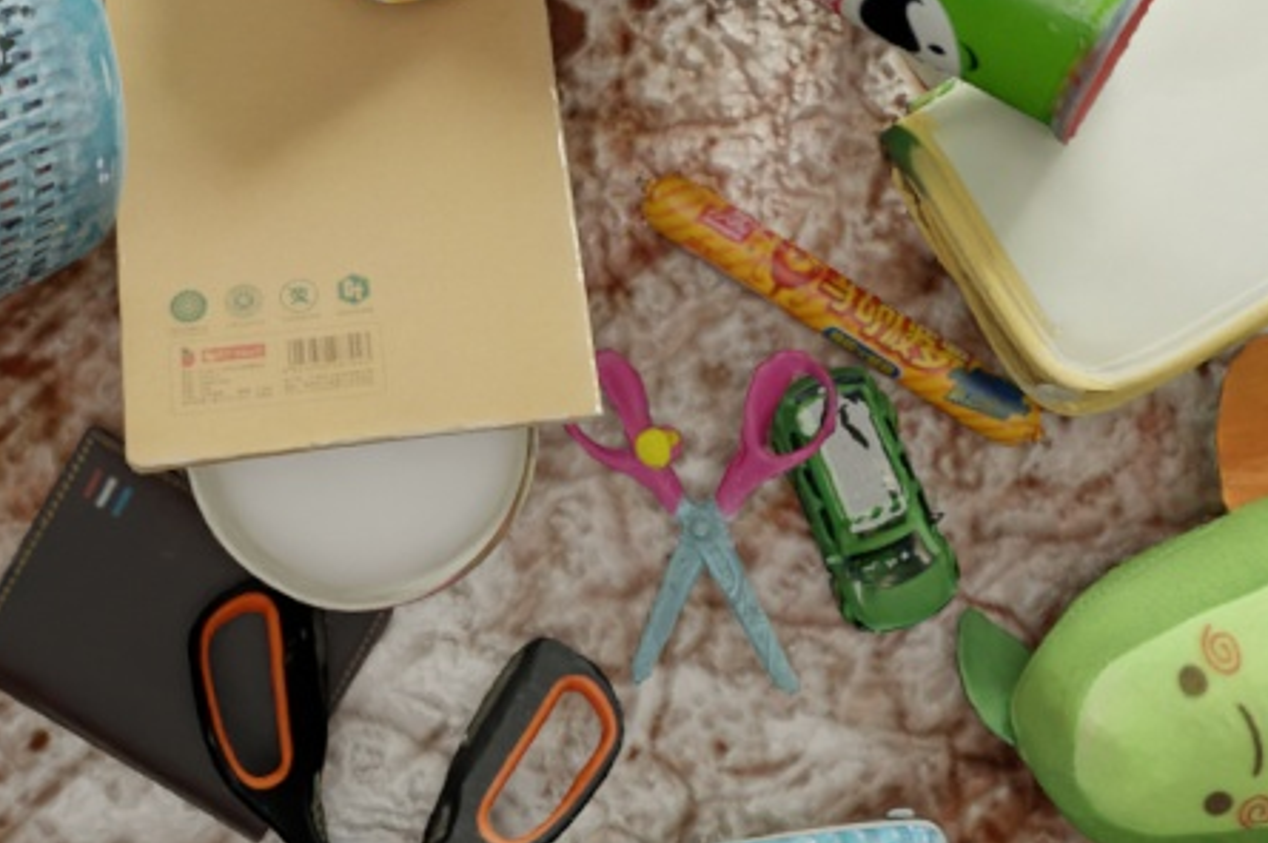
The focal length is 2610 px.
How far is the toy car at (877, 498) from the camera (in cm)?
87.1
